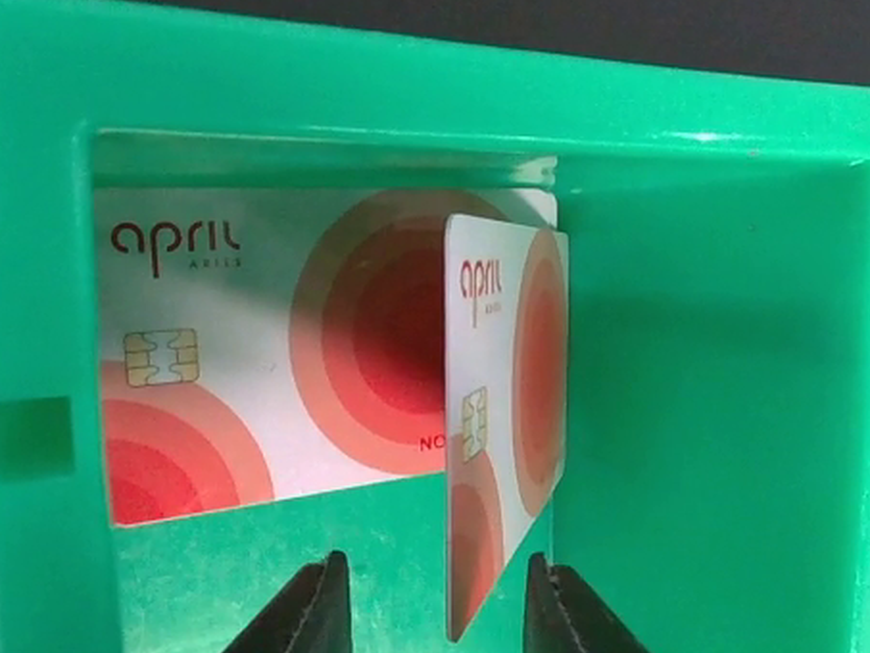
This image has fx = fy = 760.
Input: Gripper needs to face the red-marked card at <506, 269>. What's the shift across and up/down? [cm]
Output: 1.0 cm to the right; 3.2 cm up
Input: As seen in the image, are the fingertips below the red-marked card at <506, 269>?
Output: Yes
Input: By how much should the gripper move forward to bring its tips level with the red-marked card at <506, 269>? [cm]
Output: Around 3.6 cm
